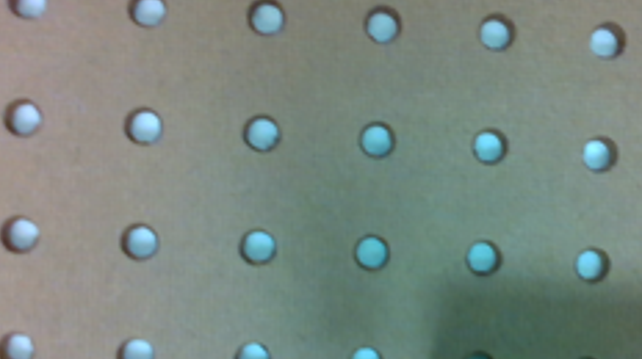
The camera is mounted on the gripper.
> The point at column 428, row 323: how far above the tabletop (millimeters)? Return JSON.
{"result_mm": 0}
